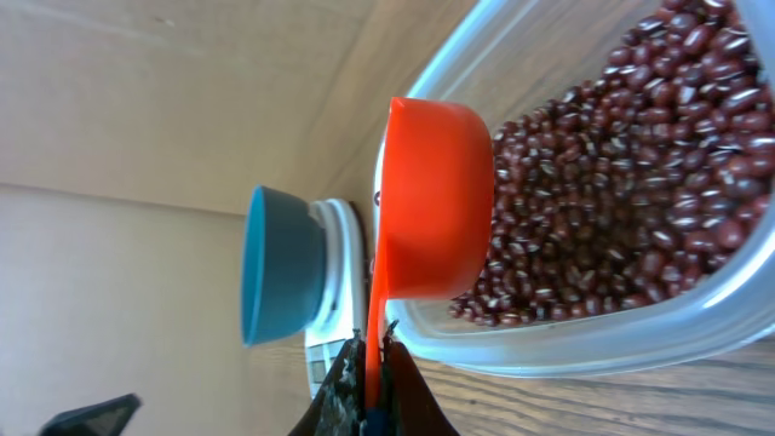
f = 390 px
end effector lateral offset to the scoop ... right 13 mm
end effector approach offset of the scoop ... 14 mm
